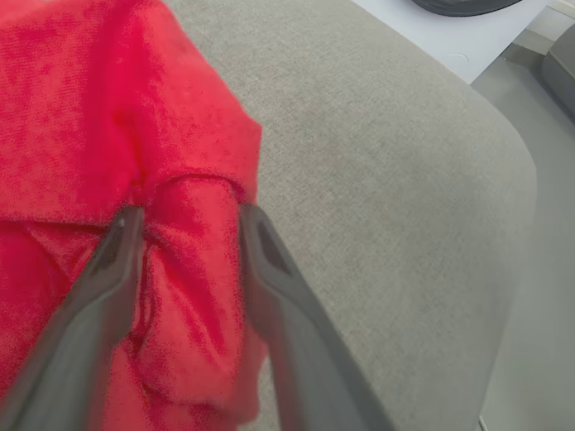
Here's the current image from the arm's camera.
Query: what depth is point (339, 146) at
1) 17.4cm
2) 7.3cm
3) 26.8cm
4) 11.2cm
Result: 3)
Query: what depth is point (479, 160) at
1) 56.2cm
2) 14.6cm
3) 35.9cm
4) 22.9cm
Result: 3)
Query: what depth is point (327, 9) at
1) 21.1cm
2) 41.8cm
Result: 2)
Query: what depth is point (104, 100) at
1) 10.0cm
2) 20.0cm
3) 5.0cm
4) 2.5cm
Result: 1)
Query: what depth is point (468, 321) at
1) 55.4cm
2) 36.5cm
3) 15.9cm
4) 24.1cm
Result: 4)
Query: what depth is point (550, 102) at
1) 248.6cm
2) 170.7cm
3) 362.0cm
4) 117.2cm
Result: 2)
